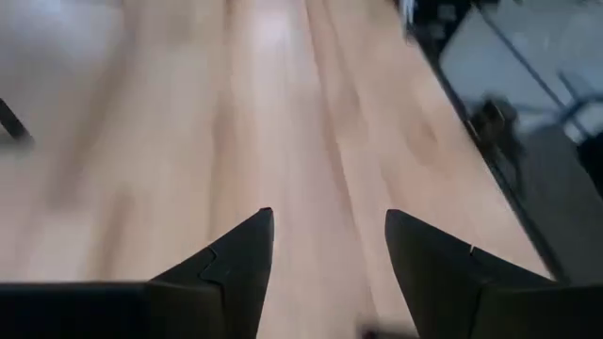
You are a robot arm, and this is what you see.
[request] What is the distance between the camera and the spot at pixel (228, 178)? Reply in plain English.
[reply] Along the camera's viewing axis, the spot at pixel (228, 178) is 12.3 in out.
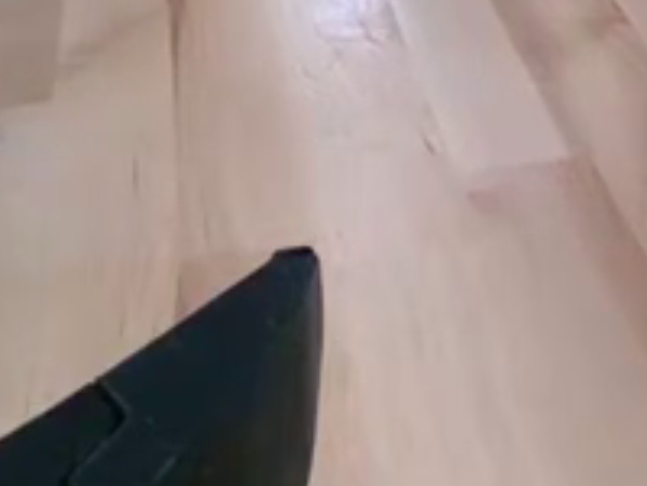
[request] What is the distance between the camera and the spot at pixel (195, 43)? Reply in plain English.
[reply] Along the camera's viewing axis, the spot at pixel (195, 43) is 17.0 in out.
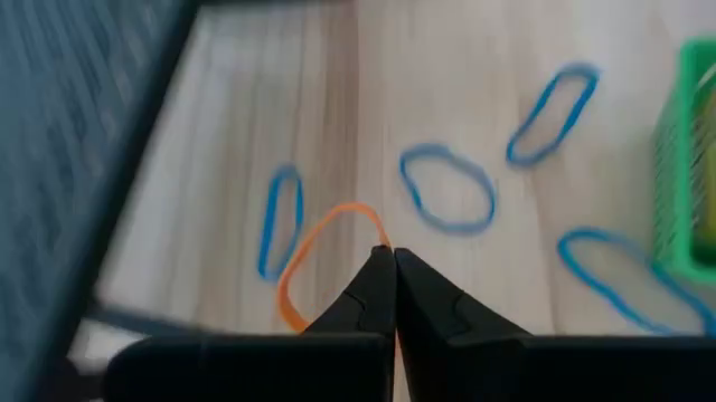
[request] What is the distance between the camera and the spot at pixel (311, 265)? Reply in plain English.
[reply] Along the camera's viewing axis, the spot at pixel (311, 265) is 9.6 in out.
